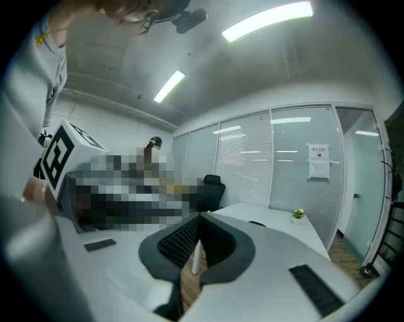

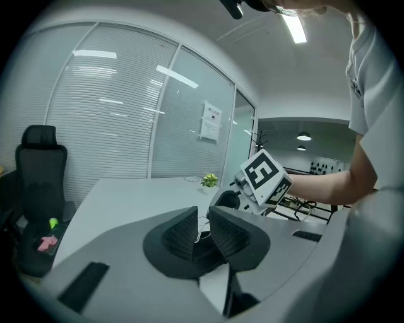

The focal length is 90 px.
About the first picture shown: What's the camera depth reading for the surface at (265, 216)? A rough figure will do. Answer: 3ft
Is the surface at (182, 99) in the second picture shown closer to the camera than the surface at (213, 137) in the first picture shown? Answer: yes
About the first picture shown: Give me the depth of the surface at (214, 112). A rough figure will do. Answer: 7ft
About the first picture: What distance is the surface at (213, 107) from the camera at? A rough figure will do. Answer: 7ft
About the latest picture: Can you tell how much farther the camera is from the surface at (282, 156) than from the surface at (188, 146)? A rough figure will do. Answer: 5ft
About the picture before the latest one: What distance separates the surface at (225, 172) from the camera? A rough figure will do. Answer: 6ft
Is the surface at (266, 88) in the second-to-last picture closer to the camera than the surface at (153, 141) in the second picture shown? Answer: no
